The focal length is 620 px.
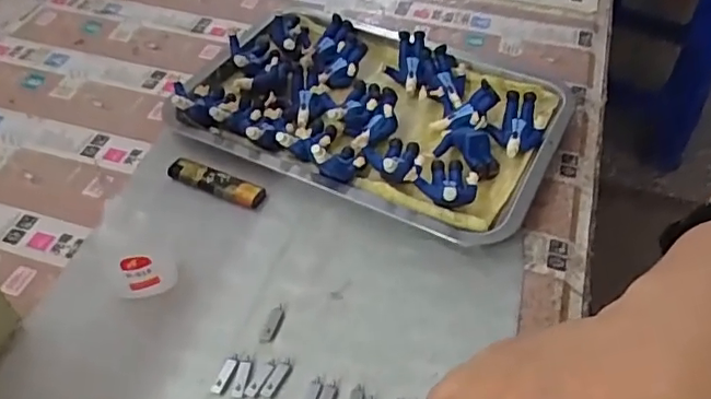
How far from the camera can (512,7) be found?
647 mm

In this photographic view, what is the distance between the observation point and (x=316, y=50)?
574 mm

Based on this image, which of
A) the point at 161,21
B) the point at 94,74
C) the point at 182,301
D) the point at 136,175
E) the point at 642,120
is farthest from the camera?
the point at 642,120

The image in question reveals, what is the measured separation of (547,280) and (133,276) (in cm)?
27.7

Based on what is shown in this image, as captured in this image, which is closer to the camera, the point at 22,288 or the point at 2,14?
the point at 22,288

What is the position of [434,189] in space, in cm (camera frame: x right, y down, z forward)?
(5.7, -0.7, 44.2)

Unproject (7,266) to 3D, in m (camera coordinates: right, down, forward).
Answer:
(-0.245, 0.047, 0.435)

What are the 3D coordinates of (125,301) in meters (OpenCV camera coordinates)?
(-0.153, 0.068, 0.411)

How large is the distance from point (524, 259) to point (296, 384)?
0.18m

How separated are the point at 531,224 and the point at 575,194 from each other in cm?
5.2

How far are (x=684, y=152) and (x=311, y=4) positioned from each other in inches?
45.83

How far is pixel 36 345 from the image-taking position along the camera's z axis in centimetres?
39.3

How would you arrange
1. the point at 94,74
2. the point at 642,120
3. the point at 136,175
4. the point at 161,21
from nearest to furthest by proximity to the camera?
1. the point at 136,175
2. the point at 94,74
3. the point at 161,21
4. the point at 642,120

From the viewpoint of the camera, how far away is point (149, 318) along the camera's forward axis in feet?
1.33

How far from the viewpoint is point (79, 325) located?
402 millimetres

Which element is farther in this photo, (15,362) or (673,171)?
(673,171)

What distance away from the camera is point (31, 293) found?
422mm

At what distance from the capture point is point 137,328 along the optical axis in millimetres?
400

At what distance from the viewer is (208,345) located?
1.295 ft

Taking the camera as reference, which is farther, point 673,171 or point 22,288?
point 673,171

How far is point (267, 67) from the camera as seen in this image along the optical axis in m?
0.56

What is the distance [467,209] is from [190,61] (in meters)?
0.31

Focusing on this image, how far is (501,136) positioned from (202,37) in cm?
32.2
